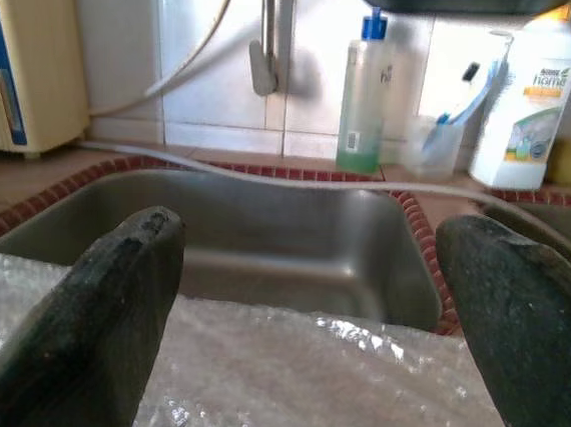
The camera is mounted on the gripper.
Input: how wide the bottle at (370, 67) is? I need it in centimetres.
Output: 5.7
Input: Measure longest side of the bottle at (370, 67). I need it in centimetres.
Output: 21.1
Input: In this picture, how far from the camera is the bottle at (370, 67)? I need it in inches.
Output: 20.1
